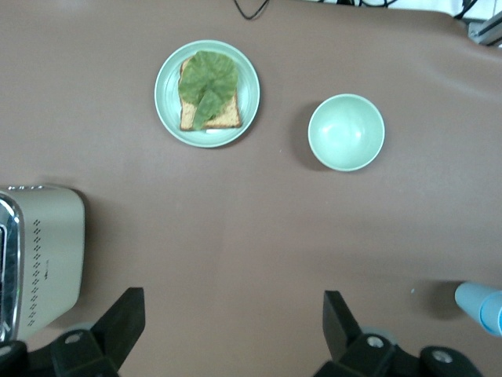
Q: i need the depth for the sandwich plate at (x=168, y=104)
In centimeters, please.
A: Approximately 58.4cm.
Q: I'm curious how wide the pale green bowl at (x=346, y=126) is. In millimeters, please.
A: Close to 134mm.
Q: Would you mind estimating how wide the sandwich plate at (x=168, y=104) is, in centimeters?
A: Just about 19.8cm.
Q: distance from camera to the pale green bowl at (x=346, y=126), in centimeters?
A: It's roughly 57.8cm from the lens.
